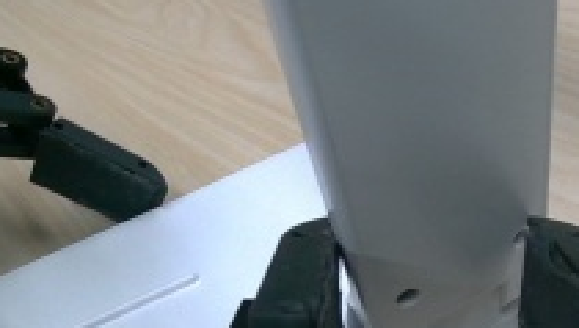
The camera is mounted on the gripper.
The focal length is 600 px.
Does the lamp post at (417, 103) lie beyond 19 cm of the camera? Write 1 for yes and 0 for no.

0

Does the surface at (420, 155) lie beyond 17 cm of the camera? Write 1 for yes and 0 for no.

0

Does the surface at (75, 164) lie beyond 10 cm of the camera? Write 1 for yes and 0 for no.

1

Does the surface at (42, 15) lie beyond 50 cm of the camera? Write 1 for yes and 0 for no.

0

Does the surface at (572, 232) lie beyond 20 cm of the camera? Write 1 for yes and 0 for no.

0

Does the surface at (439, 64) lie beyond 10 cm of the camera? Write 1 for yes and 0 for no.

0

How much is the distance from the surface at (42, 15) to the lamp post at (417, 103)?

roughly 34.1 cm

